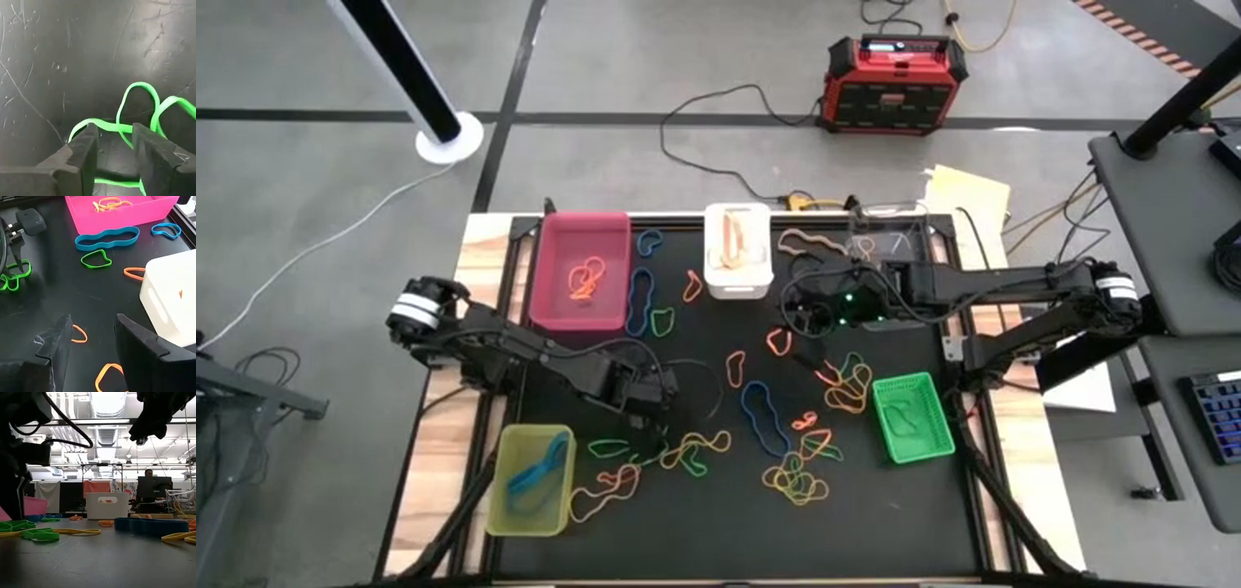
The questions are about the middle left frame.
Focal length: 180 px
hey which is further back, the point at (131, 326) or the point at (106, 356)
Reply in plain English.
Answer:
The point at (106, 356) is deeper.
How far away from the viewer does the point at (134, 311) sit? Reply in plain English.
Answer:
0.341 m from the camera.
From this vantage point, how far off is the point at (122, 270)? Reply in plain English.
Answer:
0.387 m or so.
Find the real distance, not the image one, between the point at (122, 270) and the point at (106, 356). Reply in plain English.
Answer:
~0.181 m
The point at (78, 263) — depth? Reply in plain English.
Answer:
The depth is 0.392 m.
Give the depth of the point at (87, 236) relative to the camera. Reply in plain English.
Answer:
About 0.419 m from the camera.
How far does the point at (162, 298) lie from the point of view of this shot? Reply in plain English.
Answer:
Maybe 0.264 m.
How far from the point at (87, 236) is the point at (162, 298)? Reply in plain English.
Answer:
approx 0.242 m
